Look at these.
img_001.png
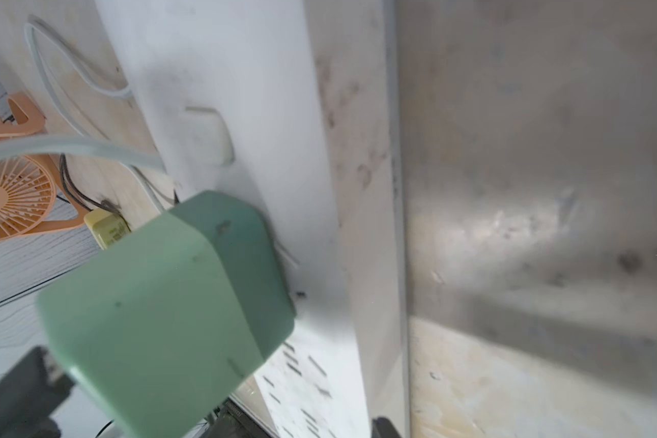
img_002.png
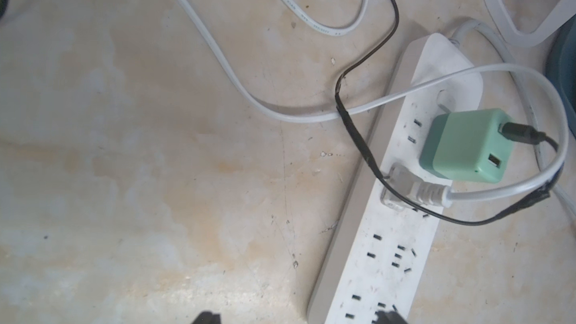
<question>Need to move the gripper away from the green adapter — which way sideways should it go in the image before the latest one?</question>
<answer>right</answer>
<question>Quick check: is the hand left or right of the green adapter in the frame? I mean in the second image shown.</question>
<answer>left</answer>
